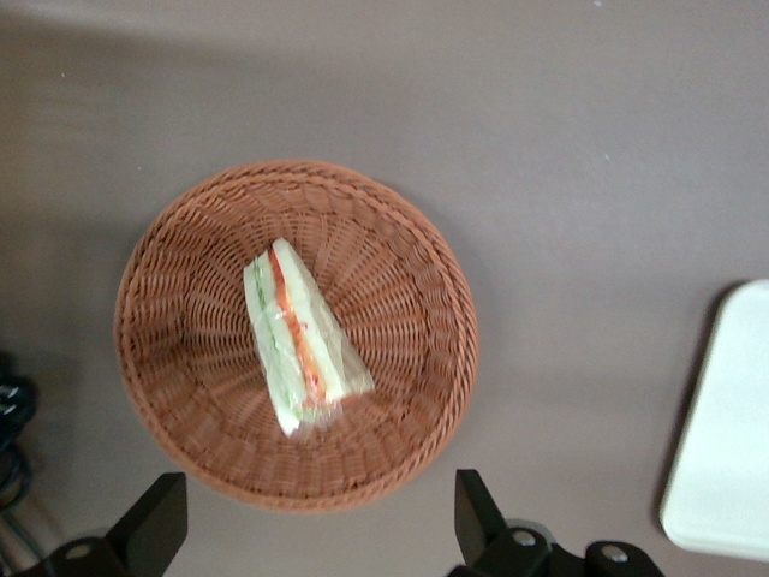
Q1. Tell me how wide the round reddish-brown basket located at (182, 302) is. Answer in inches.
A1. Approx. 11.4 in

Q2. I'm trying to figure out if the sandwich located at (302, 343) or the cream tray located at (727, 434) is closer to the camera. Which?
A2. The sandwich

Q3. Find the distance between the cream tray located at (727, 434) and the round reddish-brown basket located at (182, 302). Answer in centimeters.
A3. Approx. 51.6 cm

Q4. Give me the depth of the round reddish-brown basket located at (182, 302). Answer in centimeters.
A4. Approx. 40.9 cm

